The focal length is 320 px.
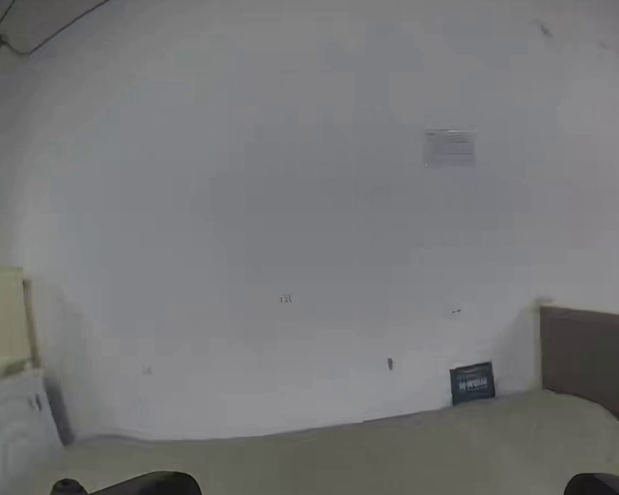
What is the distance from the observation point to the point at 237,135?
1237 mm

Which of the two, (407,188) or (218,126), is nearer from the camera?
(407,188)

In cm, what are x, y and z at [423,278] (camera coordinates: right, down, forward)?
(40.1, 10.5, 107.7)

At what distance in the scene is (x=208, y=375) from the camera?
1.115 m

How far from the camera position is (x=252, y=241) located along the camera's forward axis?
116.6 centimetres

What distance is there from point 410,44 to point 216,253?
1.190 m

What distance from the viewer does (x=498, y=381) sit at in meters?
0.979

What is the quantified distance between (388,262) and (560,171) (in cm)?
88.3

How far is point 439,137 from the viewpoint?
45.12 inches

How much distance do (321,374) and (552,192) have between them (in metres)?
1.200

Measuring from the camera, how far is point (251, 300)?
113.5 cm

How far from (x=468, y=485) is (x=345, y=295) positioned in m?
0.737

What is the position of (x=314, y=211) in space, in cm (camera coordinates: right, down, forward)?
(1.5, -12.9, 115.5)

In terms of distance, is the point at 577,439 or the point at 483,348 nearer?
the point at 577,439

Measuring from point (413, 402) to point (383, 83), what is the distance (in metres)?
1.265

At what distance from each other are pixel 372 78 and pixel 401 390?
124.1cm

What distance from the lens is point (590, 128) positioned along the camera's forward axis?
107.6 centimetres

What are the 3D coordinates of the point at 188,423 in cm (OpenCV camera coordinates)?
(-52.0, 65.3, 109.7)

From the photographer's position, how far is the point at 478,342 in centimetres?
101.6

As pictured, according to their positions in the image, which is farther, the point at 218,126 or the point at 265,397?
the point at 218,126

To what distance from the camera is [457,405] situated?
93.2 centimetres
